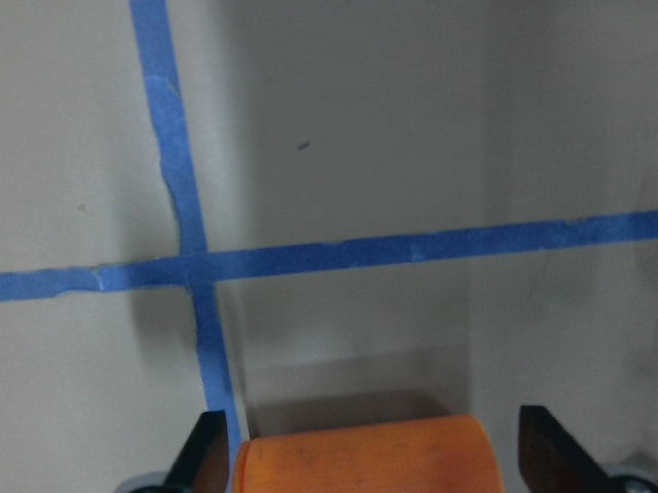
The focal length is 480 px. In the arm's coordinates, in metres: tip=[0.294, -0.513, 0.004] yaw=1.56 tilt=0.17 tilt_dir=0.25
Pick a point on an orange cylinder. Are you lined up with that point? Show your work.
Orange cylinder: at (437, 454)
Spot straight below the gripper: (368, 419)
Error right in the image ≈ 0.020 m
Error up in the image ≈ -0.003 m
Image right, in the arm's axes = (cos(yaw), sin(yaw)) = (cos(1.56), sin(1.56)) = (0.011, 1.000)
Image up, in the arm's axes = (-sin(yaw), cos(yaw)) = (-1.000, 0.011)
Move = error right · image right + error up · image up = 0.020 · (0.011, 1.000) + (-0.003) · (-1.000, 0.011) = (0.003, 0.020) m
Goal = tip + move = (0.294, -0.513) + (0.003, 0.020) = (0.297, -0.493) m
Length of the move = √(0.003² + 0.020²) = 0.02022 m
Lined up (within 0.02 m)? 0.02022 ≥ 0.02, so no
